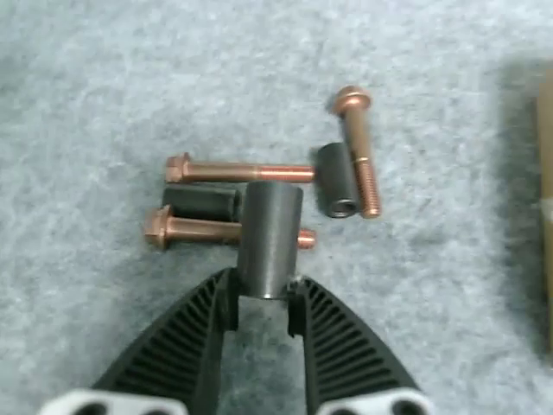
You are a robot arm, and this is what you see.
camera range gap the spot at x=276, y=98 over the spot at x=303, y=242 = 51 millimetres
the spot at x=56, y=76 depth (from camera) = 245 millimetres
the spot at x=57, y=81 depth from viewpoint = 243 millimetres
measured depth of the spot at x=88, y=95 = 236 millimetres
range to the spot at x=88, y=375 = 159 millimetres
Euclidean the spot at x=303, y=242–the spot at x=276, y=98 = 95 millimetres
